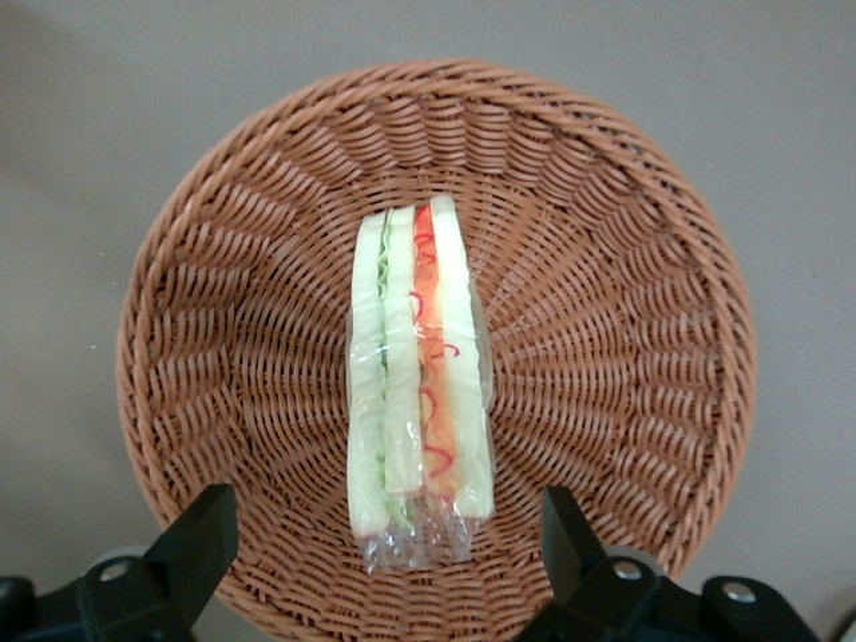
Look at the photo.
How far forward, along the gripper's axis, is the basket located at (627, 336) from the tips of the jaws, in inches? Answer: 5
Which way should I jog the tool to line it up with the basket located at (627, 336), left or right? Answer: right
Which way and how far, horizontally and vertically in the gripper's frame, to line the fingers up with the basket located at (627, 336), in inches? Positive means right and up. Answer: 5, 1
